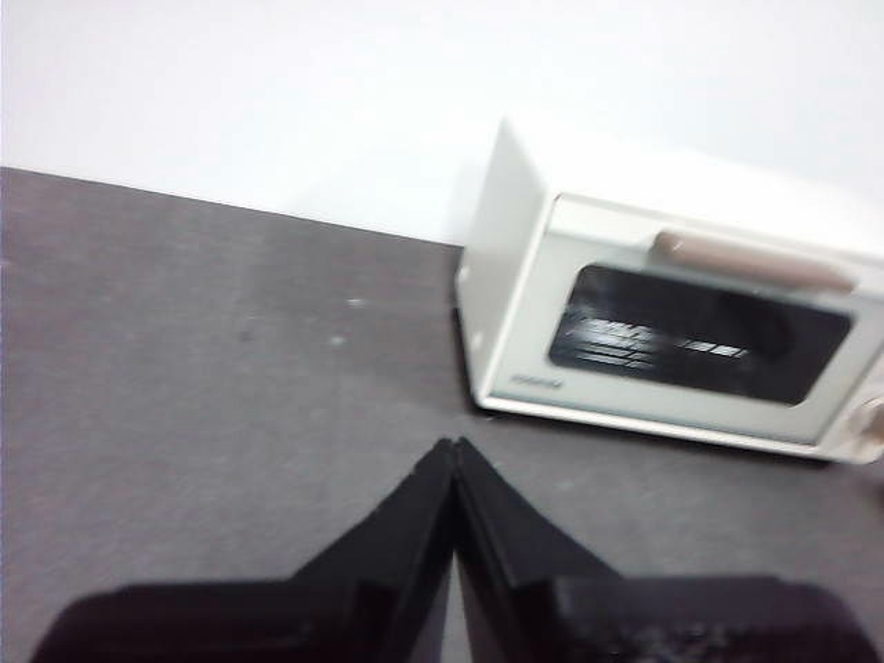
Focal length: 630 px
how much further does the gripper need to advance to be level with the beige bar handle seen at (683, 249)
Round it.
11 in

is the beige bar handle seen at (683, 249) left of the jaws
No

